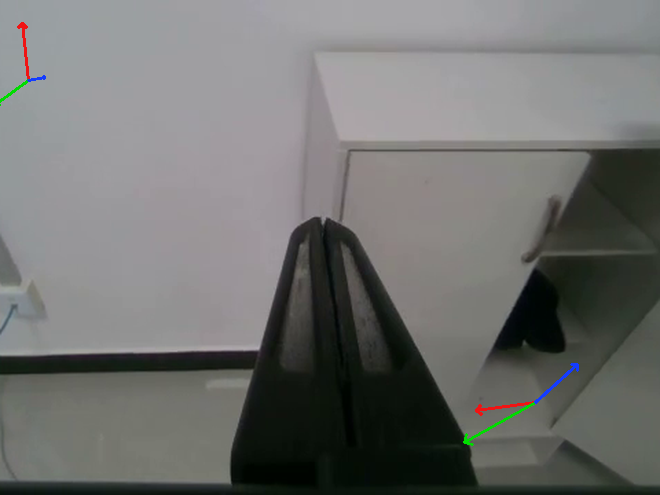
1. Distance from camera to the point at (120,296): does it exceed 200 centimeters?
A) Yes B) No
B)
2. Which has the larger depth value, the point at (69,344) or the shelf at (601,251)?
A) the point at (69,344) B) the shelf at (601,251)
A)
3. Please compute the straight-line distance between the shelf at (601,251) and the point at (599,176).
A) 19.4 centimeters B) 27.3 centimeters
A)
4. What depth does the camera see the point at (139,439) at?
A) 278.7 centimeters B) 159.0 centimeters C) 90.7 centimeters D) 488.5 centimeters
C)
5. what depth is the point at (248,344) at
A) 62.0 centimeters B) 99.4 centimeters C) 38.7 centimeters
B)
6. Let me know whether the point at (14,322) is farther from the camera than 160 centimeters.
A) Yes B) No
B)
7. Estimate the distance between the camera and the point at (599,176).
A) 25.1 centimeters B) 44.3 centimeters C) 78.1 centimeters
C)
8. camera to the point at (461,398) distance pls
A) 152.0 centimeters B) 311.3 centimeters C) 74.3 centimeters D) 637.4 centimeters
C)
